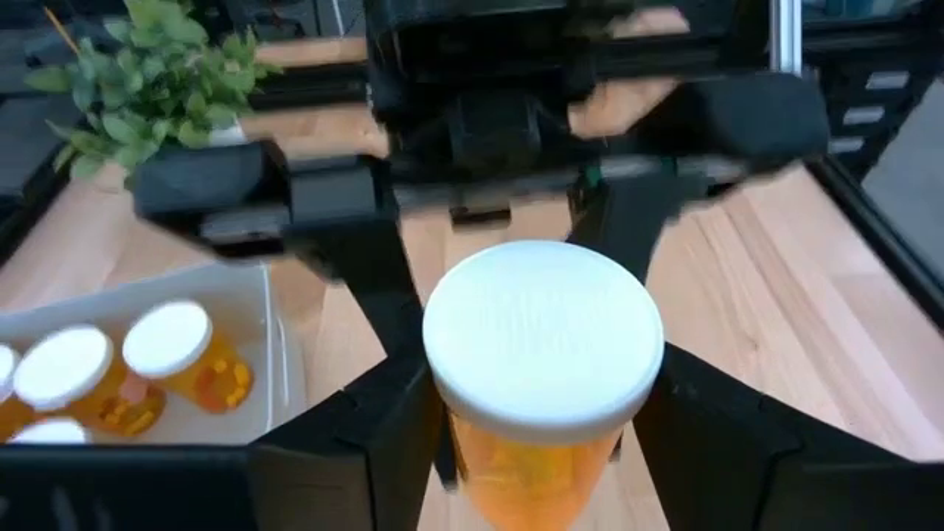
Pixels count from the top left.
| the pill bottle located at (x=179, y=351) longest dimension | 76 millimetres. |
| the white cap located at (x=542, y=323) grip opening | 44 millimetres. |
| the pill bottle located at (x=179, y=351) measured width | 46 millimetres. |
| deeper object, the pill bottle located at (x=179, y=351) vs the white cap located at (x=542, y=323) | The pill bottle. |
